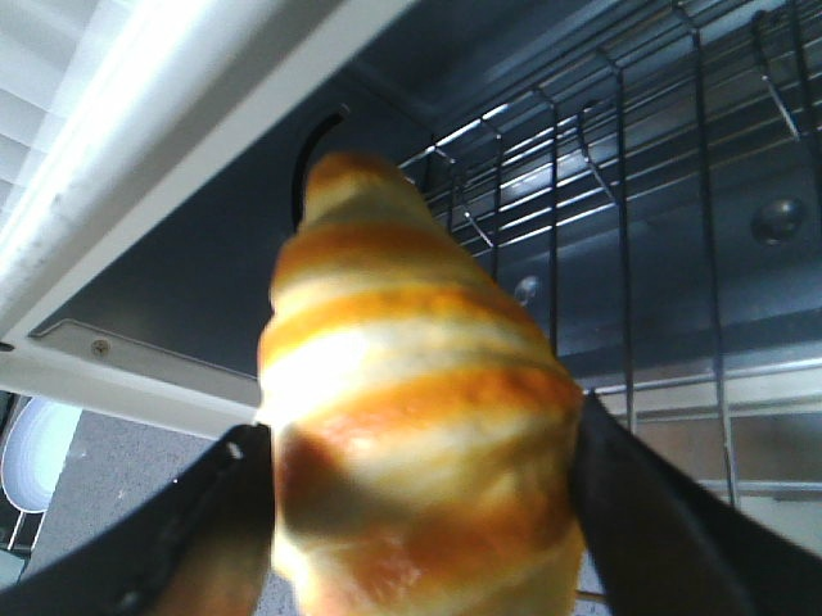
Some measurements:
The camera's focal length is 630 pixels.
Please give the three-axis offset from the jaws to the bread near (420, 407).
Travel 0.1 centimeters to the left, 1.6 centimeters up and 0.6 centimeters back.
